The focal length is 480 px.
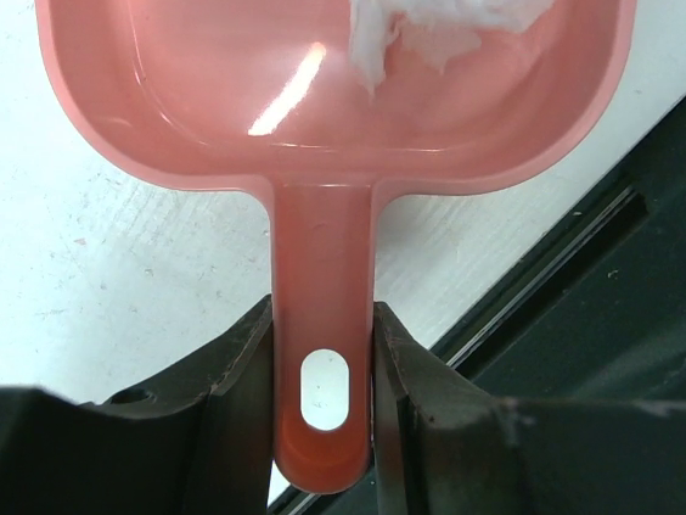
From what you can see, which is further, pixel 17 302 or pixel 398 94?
pixel 17 302

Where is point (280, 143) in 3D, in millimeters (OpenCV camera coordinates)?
(-20, -36, 149)

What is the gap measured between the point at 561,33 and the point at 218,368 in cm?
11.9

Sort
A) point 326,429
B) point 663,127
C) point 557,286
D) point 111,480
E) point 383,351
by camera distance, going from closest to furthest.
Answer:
point 111,480 → point 383,351 → point 326,429 → point 663,127 → point 557,286

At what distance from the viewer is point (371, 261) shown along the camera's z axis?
0.391 feet

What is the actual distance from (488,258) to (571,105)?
0.228 feet

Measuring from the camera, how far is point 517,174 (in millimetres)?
111

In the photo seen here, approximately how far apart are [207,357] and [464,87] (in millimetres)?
102

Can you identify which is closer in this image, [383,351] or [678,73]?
[383,351]

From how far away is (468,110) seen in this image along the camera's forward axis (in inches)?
5.49

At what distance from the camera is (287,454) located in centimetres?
12.0

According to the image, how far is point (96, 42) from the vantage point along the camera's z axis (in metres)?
0.13

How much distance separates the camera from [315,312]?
121 mm

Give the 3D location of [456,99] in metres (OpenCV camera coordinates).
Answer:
(0.033, -0.046, 0.139)

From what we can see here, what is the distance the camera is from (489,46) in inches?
5.27

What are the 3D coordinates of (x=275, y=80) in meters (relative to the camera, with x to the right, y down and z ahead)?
(-0.020, -0.053, 0.144)

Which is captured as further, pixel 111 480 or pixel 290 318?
pixel 290 318

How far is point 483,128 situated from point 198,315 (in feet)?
0.41

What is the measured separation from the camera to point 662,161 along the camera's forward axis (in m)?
0.16

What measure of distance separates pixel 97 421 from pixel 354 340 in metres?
0.08

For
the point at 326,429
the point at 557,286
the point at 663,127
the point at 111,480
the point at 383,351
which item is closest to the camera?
the point at 111,480

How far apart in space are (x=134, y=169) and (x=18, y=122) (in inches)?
3.08

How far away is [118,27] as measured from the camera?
13.7 centimetres
